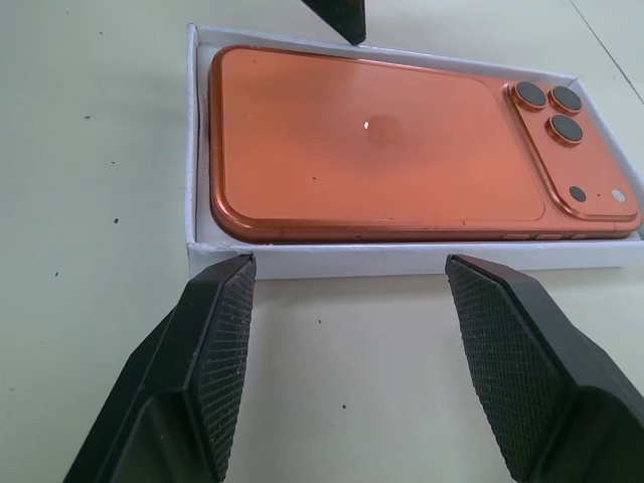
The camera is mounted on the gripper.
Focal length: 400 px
Input: In this picture, how far from the camera is the box wall at (401, 260)?
Output: 12.4 cm.
Input: Can you tell if pixel (266, 204) is closer to the camera than pixel (233, 49)? Write 1 for yes and 0 for no.
Output: 1
Input: Straight-line distance, the box wall at (401, 260) to pixel (636, 92)?
Output: 24.1 cm.
Input: Quick one: depth of pixel (636, 92)?
Output: 25.1 cm.
Input: What's the camera's distance to pixel (354, 212)?
Output: 11.5 cm.
